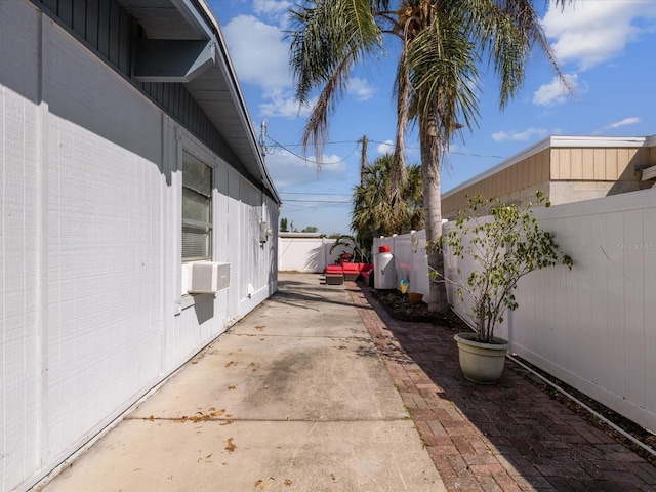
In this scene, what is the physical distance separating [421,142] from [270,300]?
17.9 ft

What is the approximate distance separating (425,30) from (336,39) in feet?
4.65

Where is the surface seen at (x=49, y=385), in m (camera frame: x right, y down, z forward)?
(-1.75, 0.88, 2.34)

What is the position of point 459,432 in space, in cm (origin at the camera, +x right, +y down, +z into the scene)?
(105, 148, 297)

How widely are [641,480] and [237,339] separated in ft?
15.6

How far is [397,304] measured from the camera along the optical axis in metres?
9.05

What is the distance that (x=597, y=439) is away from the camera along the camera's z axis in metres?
2.84

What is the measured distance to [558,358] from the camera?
3984mm

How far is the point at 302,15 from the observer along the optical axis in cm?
670

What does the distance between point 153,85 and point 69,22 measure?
1.19 m

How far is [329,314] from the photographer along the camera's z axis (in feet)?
26.3

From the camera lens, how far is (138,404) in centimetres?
338

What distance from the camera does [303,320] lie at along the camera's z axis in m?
7.32

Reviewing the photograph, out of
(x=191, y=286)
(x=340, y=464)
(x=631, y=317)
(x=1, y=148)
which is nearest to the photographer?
(x=1, y=148)

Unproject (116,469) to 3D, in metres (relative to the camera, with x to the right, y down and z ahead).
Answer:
(-1.38, 1.46, 2.43)

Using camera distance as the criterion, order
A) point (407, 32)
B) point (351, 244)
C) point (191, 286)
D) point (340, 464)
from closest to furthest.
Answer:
point (340, 464) → point (191, 286) → point (407, 32) → point (351, 244)

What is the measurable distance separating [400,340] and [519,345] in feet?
5.50

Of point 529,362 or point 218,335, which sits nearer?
point 529,362

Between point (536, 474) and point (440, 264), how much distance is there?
5265 mm

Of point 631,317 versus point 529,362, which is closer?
point 631,317

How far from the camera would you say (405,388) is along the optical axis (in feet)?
12.6

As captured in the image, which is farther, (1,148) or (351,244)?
(351,244)

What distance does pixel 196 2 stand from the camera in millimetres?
3166
